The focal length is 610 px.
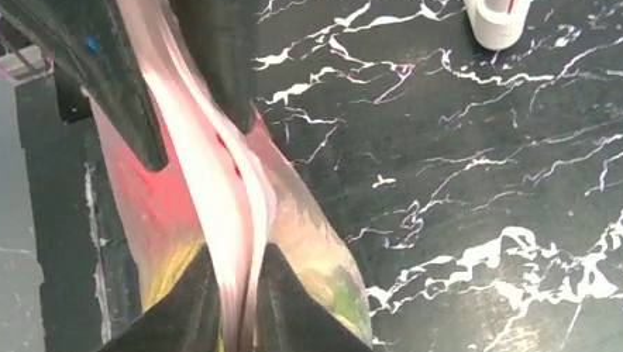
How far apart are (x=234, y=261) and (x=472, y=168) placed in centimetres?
35.1

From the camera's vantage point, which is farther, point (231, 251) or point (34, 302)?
point (34, 302)

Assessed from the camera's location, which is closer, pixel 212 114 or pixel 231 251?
pixel 231 251

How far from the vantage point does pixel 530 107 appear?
45.1cm

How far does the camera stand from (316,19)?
503 millimetres

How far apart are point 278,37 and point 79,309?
270 mm

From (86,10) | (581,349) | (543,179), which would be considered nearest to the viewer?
(86,10)

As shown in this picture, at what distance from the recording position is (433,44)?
47.8 centimetres

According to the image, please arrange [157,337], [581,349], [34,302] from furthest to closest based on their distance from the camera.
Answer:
[34,302]
[581,349]
[157,337]

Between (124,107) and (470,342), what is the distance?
335 mm

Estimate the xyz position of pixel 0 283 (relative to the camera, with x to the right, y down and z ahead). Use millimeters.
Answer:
(-256, 89, 479)

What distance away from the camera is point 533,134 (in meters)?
0.45

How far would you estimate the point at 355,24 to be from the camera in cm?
49.4

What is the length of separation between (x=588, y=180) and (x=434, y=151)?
0.10 m

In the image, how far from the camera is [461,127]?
1.492ft

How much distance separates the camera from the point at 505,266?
1.383 feet

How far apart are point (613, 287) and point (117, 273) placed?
34.7 cm

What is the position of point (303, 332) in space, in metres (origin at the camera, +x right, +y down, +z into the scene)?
(-0.001, 0.023, 0.090)

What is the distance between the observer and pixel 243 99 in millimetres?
155

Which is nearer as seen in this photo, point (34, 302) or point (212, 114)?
point (212, 114)

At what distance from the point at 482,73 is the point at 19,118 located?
393 millimetres

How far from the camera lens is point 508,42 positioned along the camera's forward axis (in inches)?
17.62

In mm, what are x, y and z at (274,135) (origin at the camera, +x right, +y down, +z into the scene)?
(-30, -31, 478)
